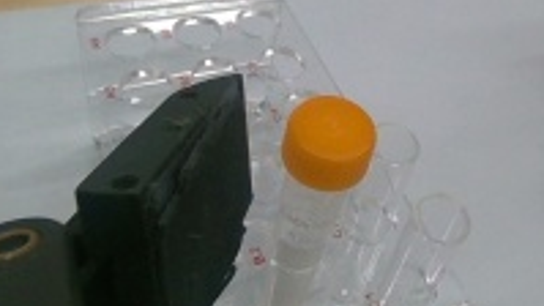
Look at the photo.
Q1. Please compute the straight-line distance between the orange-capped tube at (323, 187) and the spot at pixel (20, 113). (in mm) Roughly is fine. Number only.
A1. 198

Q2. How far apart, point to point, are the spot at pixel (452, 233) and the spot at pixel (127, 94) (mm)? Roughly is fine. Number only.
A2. 120

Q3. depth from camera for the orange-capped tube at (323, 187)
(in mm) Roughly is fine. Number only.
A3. 136

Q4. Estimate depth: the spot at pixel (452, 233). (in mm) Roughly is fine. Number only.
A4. 137

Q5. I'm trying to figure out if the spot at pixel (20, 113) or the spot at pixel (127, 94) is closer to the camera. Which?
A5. spot at pixel (127, 94)

